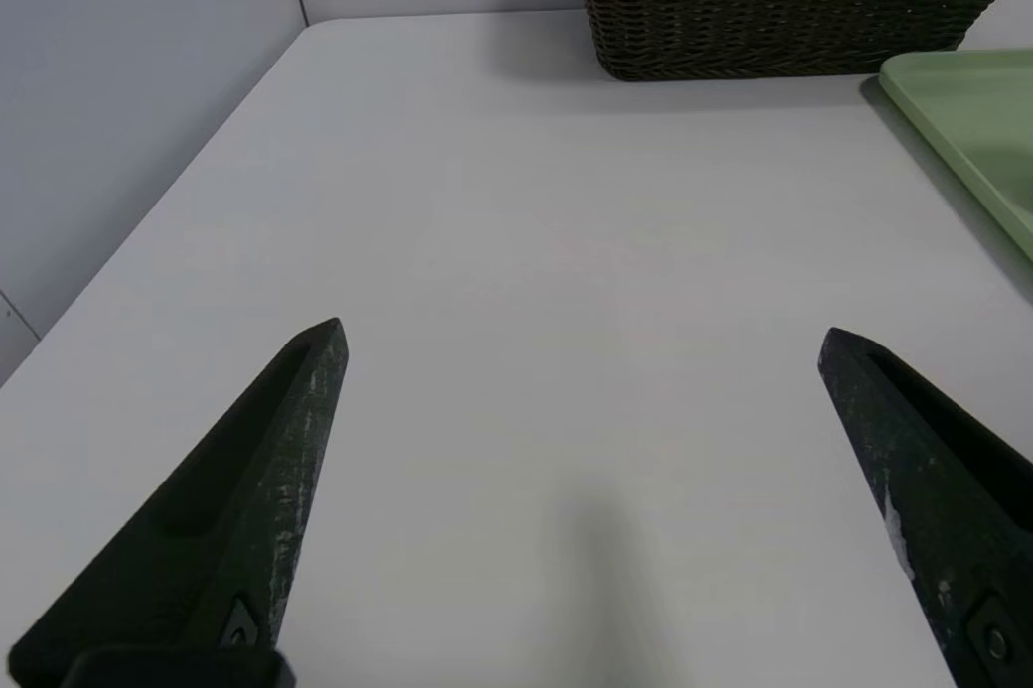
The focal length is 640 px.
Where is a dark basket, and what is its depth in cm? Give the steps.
Pixel: (664, 38)
Opposite edges: (594, 40), (960, 40)
Size in the image = 960 − 594 = 366 px
Actual size ≈ 23.5 cm
Distance = focal length × actual size ÷ size in the image = 640 × 23.5 ÷ 366 = 41.1 cm
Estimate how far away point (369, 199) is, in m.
0.342
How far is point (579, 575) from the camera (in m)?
0.184
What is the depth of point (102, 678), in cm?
5.7
